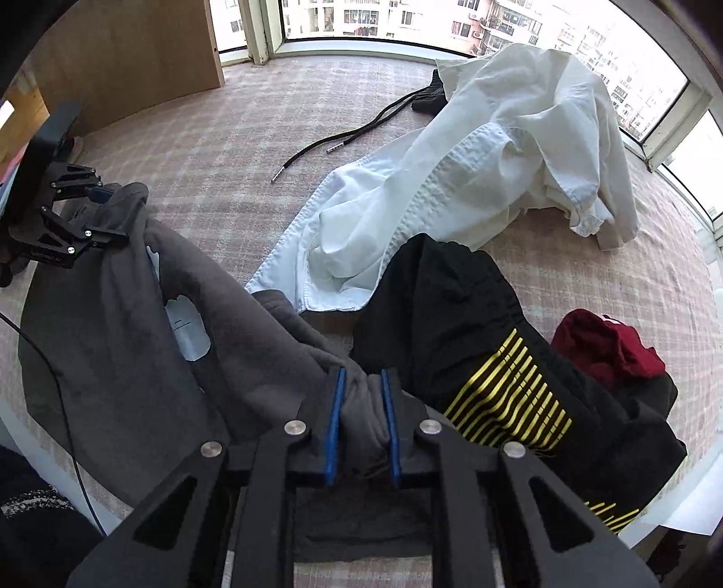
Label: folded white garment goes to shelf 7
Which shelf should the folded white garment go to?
Shelf 7
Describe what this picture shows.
A black gripper with blue-edged fingers holds part of a grey cloth among white, black and dark red clothes on a checked surface near windows, with another robotic device at the left.
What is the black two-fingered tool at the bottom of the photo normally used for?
Gripping and picking up objects
Quick one: pixel 279,404 nearer the lens than the white garment located at 475,180? Return JSON.
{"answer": true}
Not the pixel distance, the real one: how far is the white garment located at 475,180 from pixel 218,377 in centimetres? Return JSON.
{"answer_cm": 23.2}
Identify whichever of pixel 523,291 and pixel 218,377 lies farther from the camera. Return JSON.
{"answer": "pixel 523,291"}
